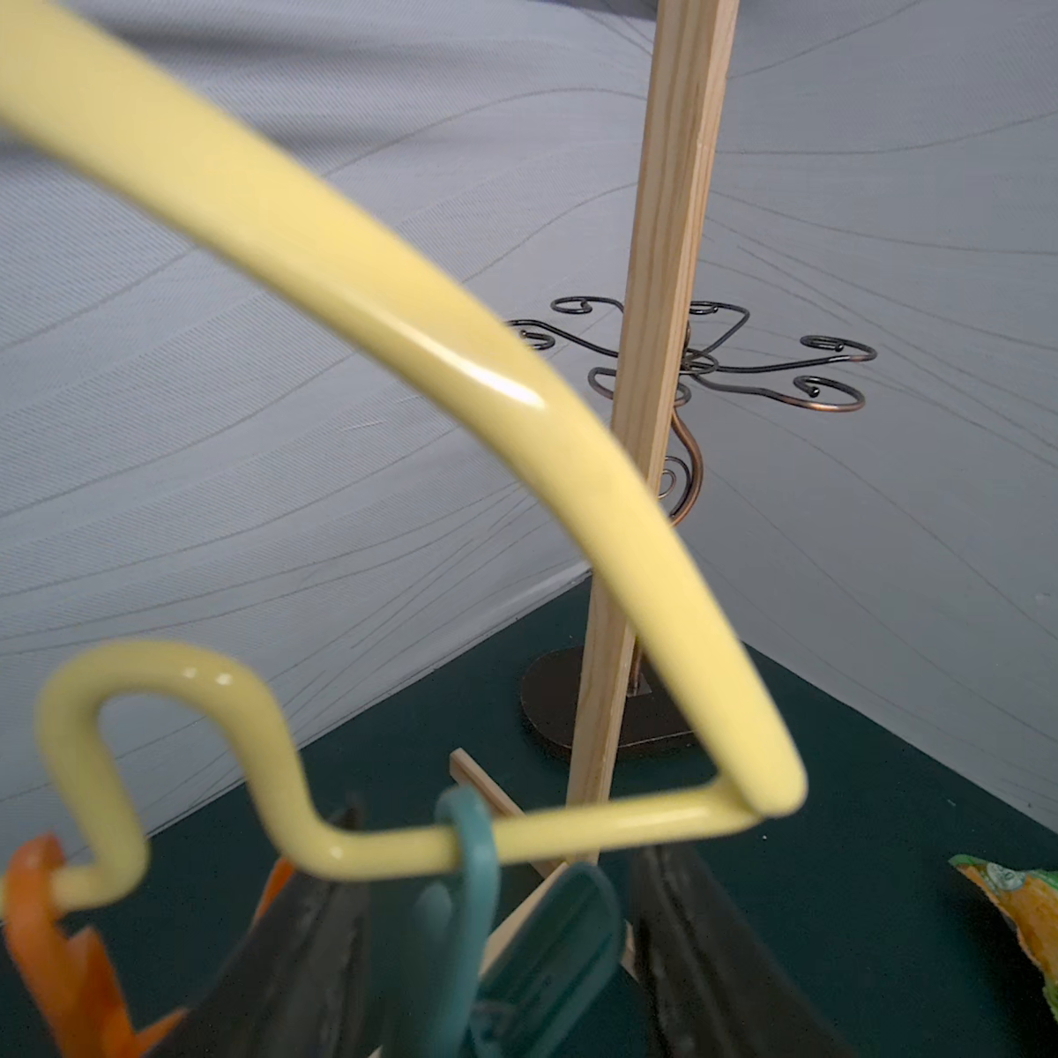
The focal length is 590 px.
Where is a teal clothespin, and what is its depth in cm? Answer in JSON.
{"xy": [457, 901], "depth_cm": 7.8}
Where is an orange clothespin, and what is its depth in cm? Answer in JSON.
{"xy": [63, 964], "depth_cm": 8.1}
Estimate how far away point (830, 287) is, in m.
0.515
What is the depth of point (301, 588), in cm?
50.0
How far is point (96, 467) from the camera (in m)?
0.368
